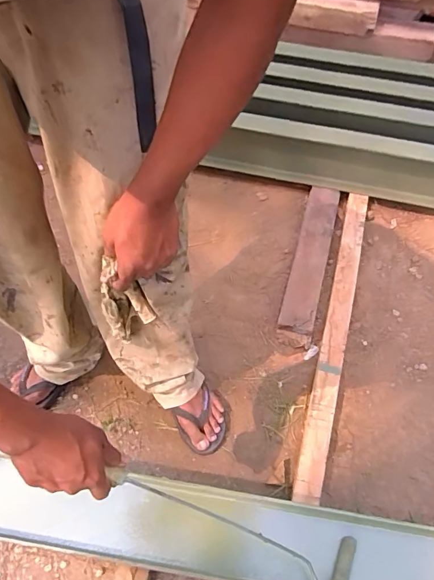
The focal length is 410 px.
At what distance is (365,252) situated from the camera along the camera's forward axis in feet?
3.990

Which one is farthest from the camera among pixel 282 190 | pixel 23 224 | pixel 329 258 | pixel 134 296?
pixel 282 190

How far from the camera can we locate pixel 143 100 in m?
0.508

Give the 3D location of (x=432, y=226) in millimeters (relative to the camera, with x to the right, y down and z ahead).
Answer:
(686, -197, 1275)

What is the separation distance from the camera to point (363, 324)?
105.2 centimetres

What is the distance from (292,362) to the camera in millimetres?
1005

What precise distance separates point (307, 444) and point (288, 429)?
0.214 feet

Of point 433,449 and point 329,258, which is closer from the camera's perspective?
point 433,449

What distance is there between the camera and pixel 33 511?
2.415ft

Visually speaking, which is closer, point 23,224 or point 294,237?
point 23,224

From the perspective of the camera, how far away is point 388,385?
947mm

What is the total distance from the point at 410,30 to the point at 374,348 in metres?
1.283

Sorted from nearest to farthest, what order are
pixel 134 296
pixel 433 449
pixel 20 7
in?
1. pixel 20 7
2. pixel 134 296
3. pixel 433 449

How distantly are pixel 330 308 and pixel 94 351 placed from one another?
0.592 m

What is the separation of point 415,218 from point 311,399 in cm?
74.7

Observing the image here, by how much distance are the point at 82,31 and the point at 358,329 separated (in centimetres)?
84.6

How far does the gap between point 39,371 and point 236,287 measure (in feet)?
1.781

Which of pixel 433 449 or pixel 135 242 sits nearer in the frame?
pixel 135 242

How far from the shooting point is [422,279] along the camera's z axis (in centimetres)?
115.1

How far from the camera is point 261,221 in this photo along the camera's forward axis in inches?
51.77

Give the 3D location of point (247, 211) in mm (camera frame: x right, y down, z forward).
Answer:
(103, -239, 1326)

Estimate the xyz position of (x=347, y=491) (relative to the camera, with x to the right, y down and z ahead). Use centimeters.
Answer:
(28.0, 43.3, 80.0)

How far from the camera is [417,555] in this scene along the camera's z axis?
640 mm
